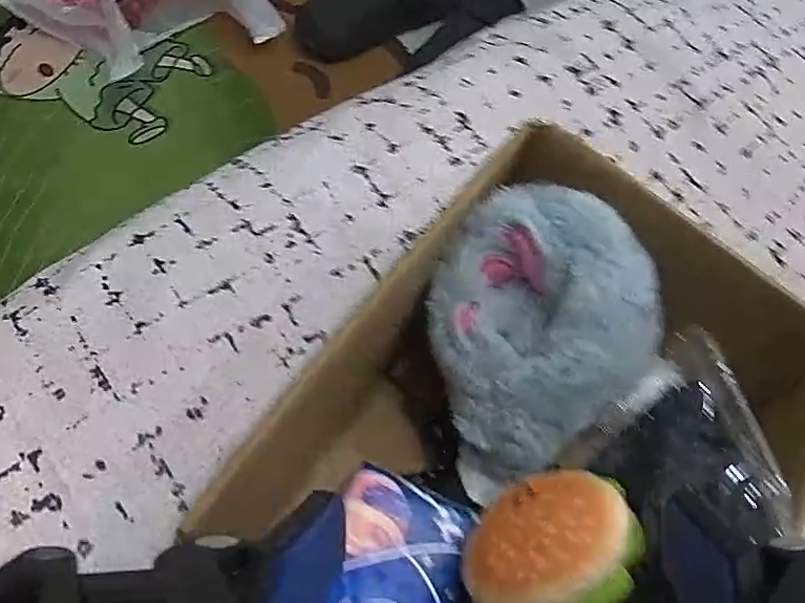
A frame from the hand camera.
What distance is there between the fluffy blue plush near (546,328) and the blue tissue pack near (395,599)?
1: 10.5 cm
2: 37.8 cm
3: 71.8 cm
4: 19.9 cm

1

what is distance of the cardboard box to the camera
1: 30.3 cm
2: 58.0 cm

1

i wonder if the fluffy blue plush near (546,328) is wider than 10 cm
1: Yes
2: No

2

